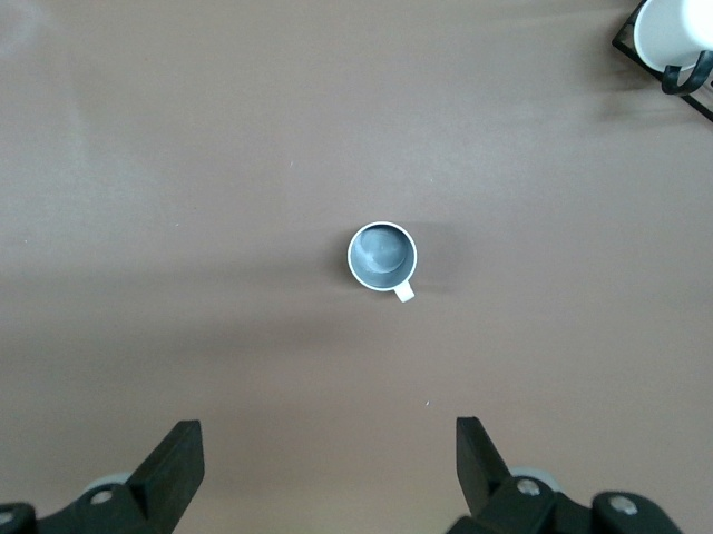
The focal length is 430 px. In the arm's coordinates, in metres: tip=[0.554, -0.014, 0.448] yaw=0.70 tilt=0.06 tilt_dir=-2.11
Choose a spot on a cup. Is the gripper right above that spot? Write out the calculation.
Cup: at (382, 249)
Spot straight below the gripper: (367, 269)
Error right in the image ≈ 0.021 m
Error up in the image ≈ 0.027 m
Image right, in the arm's axes = (cos(yaw), sin(yaw)) = (cos(0.70), sin(0.70)) = (0.765, 0.644)
Image up, in the arm's axes = (-sin(yaw), cos(yaw)) = (-0.644, 0.765)
Move = error right · image right + error up · image up = 0.021 · (0.765, 0.644) + 0.027 · (-0.644, 0.765) = (-0.001, 0.034) m
Goal = tip + move = (0.554, -0.014) + (-0.001, 0.034) = (0.553, 0.020) m
Distance to move = √((-0.001)² + 0.034²) = 0.034 m
Lined up (within 0.02 m)? 0.034 ≥ 0.02, so no
